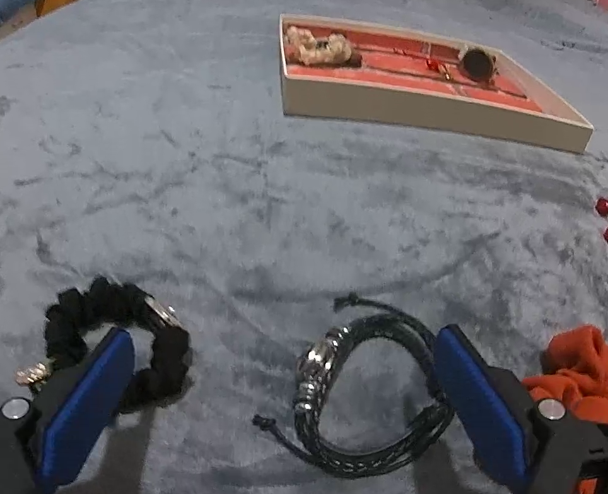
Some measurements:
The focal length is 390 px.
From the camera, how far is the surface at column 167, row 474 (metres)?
Approx. 0.118 m.
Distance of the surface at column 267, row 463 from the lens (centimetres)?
Approx. 12.8 cm.
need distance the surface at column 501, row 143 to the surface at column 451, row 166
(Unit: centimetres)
Approx. 9.1 cm.
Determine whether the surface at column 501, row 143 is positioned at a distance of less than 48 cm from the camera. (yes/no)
Yes.
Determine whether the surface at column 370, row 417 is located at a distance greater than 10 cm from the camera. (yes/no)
Yes.
